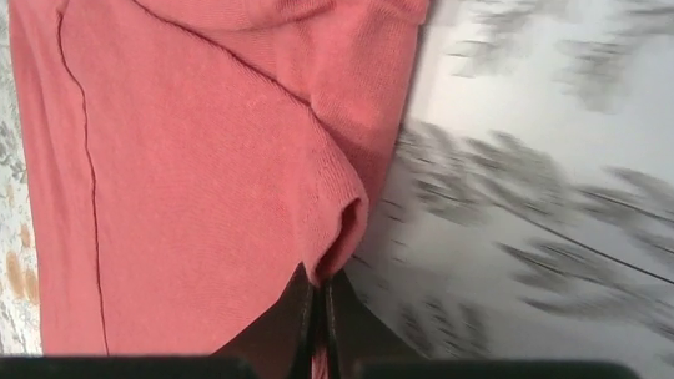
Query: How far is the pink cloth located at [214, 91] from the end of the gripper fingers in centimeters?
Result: about 7.6 centimetres
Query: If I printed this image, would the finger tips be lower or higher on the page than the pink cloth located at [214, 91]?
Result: lower
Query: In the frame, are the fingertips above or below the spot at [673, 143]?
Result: below
